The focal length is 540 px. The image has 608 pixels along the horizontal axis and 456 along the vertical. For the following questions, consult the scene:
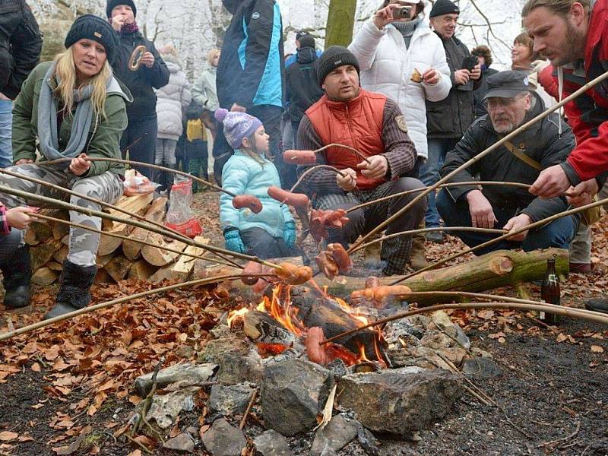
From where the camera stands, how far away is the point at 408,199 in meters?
4.29

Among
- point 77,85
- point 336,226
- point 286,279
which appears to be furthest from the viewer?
point 77,85

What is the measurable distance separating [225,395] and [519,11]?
20151mm

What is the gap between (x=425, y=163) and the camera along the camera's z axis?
5680 millimetres

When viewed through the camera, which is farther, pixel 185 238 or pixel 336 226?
pixel 336 226

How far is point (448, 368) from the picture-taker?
272 cm

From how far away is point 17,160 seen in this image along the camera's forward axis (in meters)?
4.34

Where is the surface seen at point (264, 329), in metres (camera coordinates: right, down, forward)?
(-0.21, 0.54, 2.85)

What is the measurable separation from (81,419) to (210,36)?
18530 millimetres

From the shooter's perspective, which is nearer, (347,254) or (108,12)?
(347,254)

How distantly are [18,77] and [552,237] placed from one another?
492 centimetres

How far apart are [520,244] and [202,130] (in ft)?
20.8

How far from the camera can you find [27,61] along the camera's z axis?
4.97 meters

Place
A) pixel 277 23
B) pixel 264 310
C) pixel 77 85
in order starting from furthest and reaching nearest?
pixel 277 23 → pixel 77 85 → pixel 264 310

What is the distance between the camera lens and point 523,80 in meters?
4.28

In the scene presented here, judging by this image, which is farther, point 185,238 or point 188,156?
point 188,156

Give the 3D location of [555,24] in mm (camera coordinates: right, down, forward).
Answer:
(1430, -1154, 3053)

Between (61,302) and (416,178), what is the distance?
310cm

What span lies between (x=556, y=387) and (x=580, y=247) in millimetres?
2667

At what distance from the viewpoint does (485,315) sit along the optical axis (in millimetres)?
3881

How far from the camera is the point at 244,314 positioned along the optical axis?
9.59 feet

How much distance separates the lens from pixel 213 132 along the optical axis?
30.6 ft

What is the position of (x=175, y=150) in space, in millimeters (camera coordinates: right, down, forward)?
(-2166, -1305, 9094)
